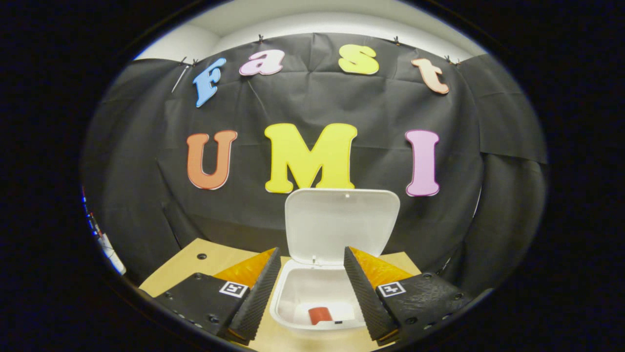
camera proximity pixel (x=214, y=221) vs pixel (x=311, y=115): pixel (x=311, y=115)
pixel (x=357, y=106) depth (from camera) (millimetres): 527
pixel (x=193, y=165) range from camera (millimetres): 586
